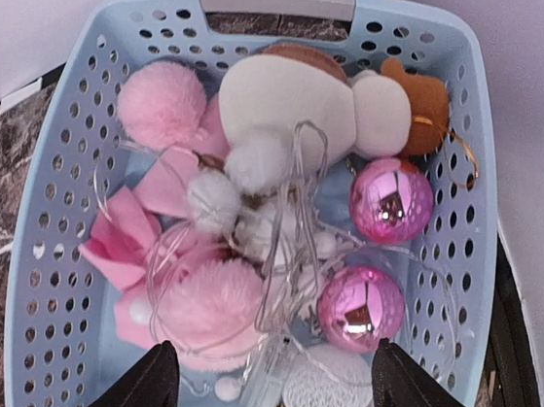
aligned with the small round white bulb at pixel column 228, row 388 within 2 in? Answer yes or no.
no
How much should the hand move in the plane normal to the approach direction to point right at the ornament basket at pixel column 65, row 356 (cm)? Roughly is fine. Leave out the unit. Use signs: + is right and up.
-12, -6
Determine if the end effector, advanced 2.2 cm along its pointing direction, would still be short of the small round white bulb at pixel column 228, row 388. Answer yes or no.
yes
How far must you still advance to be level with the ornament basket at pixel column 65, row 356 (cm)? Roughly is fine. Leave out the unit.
3
